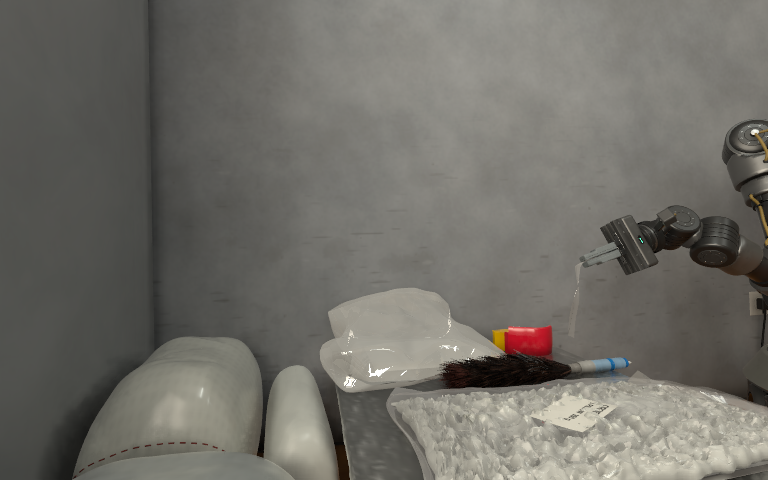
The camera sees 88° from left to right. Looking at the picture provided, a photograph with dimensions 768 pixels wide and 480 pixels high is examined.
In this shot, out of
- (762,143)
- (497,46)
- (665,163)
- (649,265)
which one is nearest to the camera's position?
(649,265)

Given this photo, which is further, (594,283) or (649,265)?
(594,283)

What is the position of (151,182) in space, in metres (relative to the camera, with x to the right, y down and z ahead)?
(-0.613, -0.152, 1.050)

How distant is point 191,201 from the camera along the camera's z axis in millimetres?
1066

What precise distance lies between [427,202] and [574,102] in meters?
0.586

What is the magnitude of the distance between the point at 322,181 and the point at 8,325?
73.0cm

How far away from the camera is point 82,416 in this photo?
0.718 meters

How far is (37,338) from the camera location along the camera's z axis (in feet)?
1.990

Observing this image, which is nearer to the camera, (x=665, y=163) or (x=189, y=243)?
(x=189, y=243)

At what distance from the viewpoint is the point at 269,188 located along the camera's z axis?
110.2cm

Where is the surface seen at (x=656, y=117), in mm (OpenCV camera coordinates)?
(905, -407, 1322)

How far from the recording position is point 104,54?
82.4cm

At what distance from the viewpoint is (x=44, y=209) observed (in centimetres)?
62.9

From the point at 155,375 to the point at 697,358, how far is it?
159.6cm

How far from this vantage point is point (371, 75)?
115.6cm

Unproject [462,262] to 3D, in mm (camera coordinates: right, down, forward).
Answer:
(236, 68, 1198)

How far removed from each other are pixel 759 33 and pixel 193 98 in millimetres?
1893

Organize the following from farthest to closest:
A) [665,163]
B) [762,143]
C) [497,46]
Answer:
[665,163] → [497,46] → [762,143]

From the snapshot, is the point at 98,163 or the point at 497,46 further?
the point at 497,46

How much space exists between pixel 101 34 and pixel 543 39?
3.885 ft

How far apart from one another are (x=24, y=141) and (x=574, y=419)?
2.941ft

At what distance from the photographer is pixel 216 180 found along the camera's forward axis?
1.078 m

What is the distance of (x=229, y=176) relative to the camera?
3.557 ft
